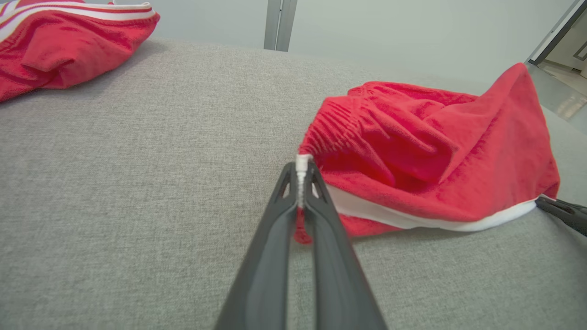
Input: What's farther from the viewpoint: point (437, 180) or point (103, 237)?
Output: point (437, 180)
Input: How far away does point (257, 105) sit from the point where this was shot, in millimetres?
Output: 223
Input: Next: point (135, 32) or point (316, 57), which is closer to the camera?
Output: point (135, 32)
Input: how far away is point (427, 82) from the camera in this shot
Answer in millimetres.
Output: 381
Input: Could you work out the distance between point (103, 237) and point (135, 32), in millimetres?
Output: 221
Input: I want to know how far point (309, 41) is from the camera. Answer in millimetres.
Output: 656
